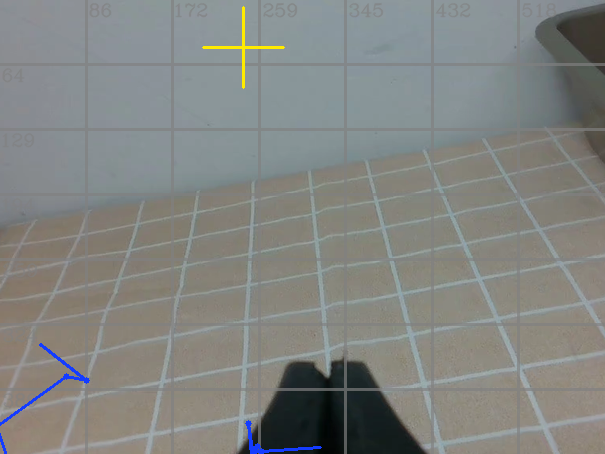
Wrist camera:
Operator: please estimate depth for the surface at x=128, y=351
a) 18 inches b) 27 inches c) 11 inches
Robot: a) 18 inches
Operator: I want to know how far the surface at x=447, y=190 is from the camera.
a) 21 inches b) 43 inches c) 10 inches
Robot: a) 21 inches
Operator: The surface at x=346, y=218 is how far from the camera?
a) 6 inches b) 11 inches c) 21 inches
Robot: c) 21 inches
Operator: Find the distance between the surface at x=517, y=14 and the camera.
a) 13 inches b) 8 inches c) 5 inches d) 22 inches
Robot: d) 22 inches
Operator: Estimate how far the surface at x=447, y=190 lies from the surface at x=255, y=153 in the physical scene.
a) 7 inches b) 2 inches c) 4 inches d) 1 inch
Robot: a) 7 inches
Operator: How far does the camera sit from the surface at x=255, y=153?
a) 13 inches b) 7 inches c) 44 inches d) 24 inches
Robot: d) 24 inches
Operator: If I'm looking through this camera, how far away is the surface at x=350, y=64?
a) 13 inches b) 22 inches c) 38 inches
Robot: b) 22 inches
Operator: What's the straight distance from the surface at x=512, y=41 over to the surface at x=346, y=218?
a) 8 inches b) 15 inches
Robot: a) 8 inches
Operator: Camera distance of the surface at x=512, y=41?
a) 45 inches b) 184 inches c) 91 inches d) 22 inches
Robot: d) 22 inches
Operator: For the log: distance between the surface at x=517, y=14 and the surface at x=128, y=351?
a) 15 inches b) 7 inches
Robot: a) 15 inches
